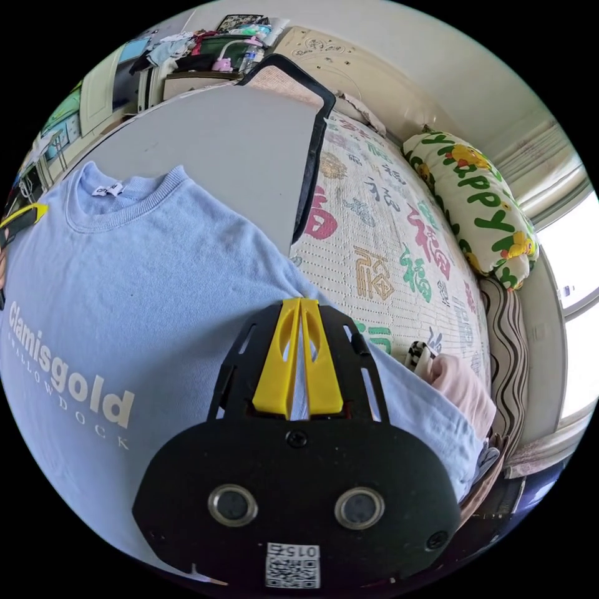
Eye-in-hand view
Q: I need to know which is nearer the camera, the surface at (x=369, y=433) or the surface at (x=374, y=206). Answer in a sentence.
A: The surface at (x=369, y=433) is nearer.
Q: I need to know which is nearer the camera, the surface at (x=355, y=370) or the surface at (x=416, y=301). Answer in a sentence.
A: The surface at (x=355, y=370) is nearer.
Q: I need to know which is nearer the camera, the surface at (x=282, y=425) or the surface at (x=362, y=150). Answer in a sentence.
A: The surface at (x=282, y=425) is nearer.
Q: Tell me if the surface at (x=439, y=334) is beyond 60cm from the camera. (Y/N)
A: N
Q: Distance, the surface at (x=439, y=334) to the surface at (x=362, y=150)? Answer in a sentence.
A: The distance is about 65.6cm.
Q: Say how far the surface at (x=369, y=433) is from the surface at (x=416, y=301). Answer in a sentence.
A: It comes to 29.5cm.
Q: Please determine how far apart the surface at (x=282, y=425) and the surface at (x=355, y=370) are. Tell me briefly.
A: Straight line: 3.8cm.
